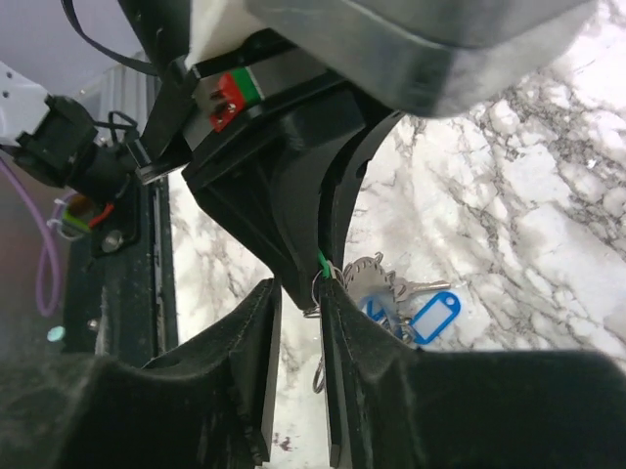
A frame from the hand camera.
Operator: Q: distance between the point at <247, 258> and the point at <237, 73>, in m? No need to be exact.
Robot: 0.32m
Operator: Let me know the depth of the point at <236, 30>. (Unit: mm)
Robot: 75mm
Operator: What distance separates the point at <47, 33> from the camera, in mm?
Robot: 600mm
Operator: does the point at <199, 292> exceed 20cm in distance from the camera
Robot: yes
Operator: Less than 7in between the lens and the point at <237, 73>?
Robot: yes
